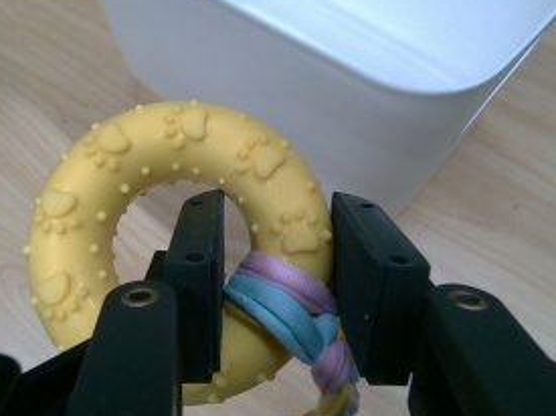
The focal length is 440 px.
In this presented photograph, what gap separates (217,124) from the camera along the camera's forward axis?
9.7cm

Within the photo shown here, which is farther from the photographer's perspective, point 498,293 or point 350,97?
point 498,293

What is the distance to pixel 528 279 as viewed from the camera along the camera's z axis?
0.283 metres

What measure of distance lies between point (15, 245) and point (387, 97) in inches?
10.25

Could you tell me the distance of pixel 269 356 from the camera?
0.300 feet

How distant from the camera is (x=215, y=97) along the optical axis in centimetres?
26.2

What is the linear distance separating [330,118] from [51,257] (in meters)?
0.140

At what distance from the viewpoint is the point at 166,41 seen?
0.809 feet

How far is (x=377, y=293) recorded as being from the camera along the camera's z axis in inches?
2.99

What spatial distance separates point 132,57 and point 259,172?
253mm

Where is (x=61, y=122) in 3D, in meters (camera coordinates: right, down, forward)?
(-0.171, -0.068, 0.334)

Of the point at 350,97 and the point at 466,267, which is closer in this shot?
the point at 350,97

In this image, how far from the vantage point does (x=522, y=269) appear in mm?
286

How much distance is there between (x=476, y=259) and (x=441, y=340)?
24.4cm

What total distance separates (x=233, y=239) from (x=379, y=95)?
0.504ft

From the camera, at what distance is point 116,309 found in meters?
0.065

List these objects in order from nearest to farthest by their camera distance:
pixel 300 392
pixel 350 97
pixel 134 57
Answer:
pixel 350 97 → pixel 300 392 → pixel 134 57

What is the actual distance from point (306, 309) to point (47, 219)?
5.8 centimetres

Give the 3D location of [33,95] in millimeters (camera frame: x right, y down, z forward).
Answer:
(-202, -93, 347)

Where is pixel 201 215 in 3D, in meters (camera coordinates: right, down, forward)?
(-0.016, 0.001, 0.092)

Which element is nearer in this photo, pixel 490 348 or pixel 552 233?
pixel 490 348

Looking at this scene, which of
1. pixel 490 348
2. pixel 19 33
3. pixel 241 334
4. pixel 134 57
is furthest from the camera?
pixel 19 33

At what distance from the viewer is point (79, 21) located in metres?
0.384
